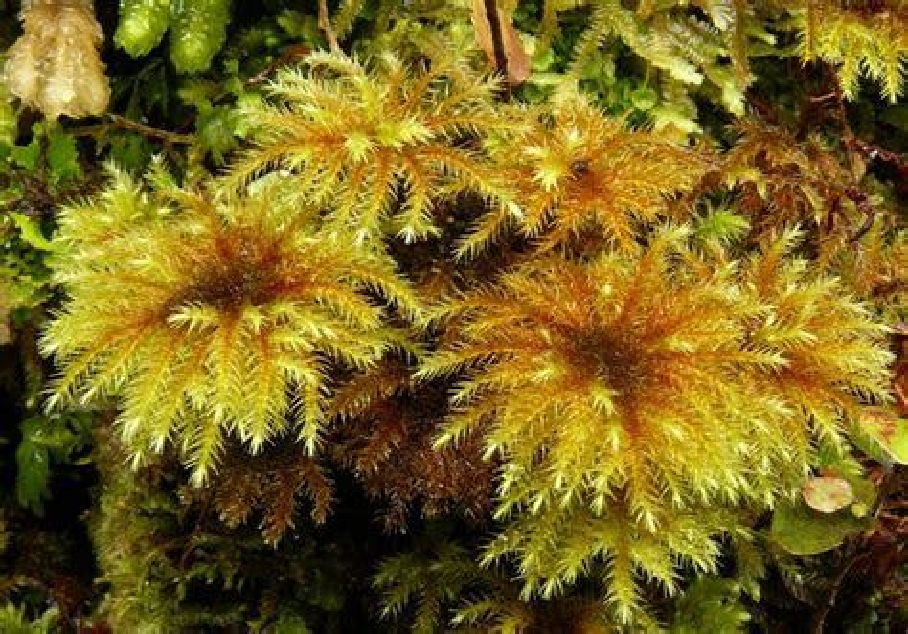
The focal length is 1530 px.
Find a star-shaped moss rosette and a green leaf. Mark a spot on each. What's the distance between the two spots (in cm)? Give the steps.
Star-shaped moss rosette: pixel (650, 401), depth ~ 15.9 cm
Green leaf: pixel (813, 529), depth ~ 16.9 cm
Difference in the image plane ~ 2.4 cm
Depth difference = 16.9 - 15.9 = 1.0 cm
Distance = sqrt(difference in the image plane**2 + depth difference**2) = sqrt(2.4**2 + 1.0**2) = 2.6 cm
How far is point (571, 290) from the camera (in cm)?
16.7
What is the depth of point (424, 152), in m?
0.171
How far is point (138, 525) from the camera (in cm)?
19.0
